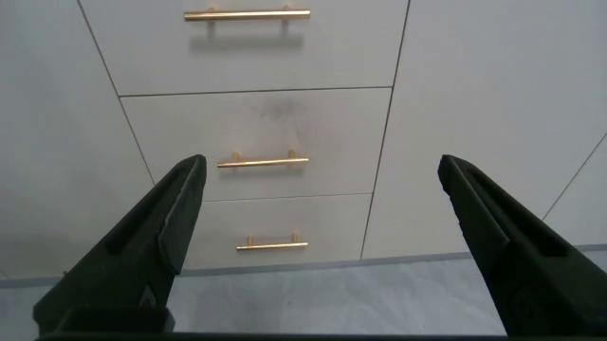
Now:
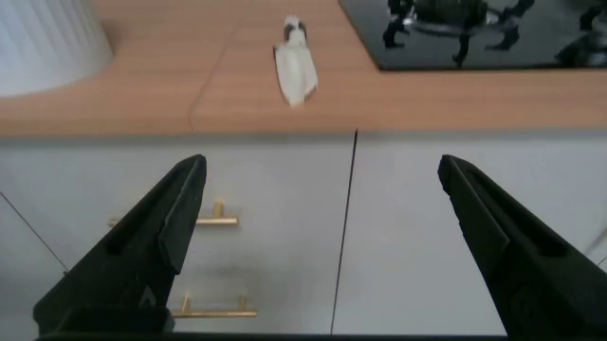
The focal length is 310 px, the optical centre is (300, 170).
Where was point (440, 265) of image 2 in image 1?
[476, 138]
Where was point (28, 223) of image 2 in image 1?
[101, 57]
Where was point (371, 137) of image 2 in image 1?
out of view
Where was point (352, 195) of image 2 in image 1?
[408, 31]
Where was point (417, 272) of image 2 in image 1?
[454, 148]
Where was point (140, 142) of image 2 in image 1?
out of view
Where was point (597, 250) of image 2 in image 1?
out of view
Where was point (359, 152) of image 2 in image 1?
out of view
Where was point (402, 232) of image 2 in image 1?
[447, 87]
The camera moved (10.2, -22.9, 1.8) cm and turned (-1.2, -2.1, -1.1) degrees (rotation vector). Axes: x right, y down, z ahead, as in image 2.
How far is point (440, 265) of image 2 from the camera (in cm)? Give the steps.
Same point in image 1: (476, 138)
Lens distortion: small
Without the rotation = (476, 138) rotated by (1.2, 2.1, 1.1) degrees = (492, 134)
Parallax in y = 134 - 265 = -131 px
Pixels from centre = 134 - 170 = -36 px
Depth = (focal length · move down - pixels from centre · move ahead) / parallax = (310 · (-22.9) - (-36) · 1.8) / (-131) = (-7099 - (-64.8)) / (-131) = -7034.2 / (-131) = 53.7 cm
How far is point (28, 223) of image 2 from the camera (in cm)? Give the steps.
Same point in image 1: (101, 57)
Lens distortion: small
Without the rotation = (101, 57) rotated by (1.2, 2.1, 1.1) degrees = (117, 49)
Parallax in y = 49 - 223 = -174 px
Pixels from centre = 49 - 170 = -121 px
Depth = (focal length · move down - pixels from centre · move ahead) / parallax = (310 · (-22.9) - (-121) · 1.8) / (-174) = (-7099 - (-217.8)) / (-174) = -6881.2 / (-174) = 39.5 cm
